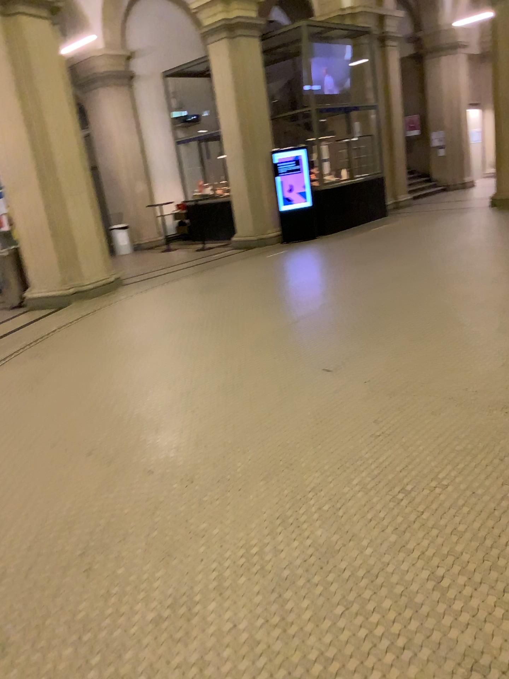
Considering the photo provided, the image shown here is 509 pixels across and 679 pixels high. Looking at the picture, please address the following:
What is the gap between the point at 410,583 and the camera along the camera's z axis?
6.53ft

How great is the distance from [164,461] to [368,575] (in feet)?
4.79

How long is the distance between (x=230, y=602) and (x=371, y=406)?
1.71m

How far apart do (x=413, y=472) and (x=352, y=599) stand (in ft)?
2.86

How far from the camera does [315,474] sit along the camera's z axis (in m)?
2.80

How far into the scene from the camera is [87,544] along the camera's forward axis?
8.31 ft

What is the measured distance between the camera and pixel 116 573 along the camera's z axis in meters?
2.30

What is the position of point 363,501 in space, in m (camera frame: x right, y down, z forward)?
(0.49, 0.76, 2.52)

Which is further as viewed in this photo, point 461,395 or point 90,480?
point 461,395

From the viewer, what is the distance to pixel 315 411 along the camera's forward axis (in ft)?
11.5

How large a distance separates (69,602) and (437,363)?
2.77 meters

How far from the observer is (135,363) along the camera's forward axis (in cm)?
496

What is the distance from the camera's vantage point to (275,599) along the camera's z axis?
6.63ft

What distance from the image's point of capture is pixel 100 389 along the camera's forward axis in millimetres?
4461

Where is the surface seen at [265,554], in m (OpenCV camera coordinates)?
(0.05, 0.90, 2.27)

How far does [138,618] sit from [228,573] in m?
0.37

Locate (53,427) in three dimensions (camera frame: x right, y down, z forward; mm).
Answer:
(-1391, 660, 3908)

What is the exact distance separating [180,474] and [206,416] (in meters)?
0.72

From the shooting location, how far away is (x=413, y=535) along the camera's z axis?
7.32 ft
